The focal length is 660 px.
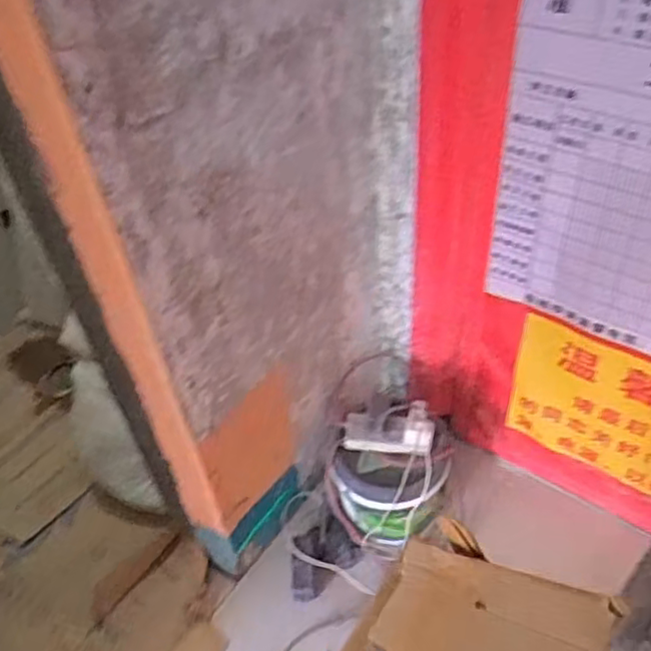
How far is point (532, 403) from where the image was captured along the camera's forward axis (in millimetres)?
1353

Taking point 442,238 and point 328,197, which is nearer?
point 328,197

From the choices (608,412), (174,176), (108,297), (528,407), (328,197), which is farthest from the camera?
(528,407)

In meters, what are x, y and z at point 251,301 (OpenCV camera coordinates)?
(-0.120, -0.039, 1.086)

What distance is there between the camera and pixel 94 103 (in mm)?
698

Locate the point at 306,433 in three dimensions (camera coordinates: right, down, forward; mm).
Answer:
(-38, 222, 1367)

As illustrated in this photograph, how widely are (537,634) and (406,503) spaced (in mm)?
787

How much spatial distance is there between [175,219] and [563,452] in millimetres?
942

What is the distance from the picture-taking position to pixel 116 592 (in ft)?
4.559

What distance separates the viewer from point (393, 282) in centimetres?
140.5

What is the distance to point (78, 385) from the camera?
147.8 centimetres

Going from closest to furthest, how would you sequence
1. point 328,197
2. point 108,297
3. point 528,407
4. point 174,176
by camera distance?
point 174,176
point 108,297
point 328,197
point 528,407

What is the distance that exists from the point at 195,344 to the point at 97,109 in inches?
15.20

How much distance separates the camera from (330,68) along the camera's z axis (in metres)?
0.950

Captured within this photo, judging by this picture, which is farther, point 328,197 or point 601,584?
point 601,584

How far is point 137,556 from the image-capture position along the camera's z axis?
56.60 inches

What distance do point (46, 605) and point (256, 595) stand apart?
0.427 meters

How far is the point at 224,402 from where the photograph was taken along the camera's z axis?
1.124 m

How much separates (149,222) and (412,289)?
2.126 feet

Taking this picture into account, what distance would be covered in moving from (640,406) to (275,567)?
78.3cm

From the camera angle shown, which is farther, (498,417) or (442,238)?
(498,417)

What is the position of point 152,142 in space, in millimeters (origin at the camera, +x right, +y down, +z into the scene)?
(-199, -211, 765)

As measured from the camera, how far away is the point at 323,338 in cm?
131.7
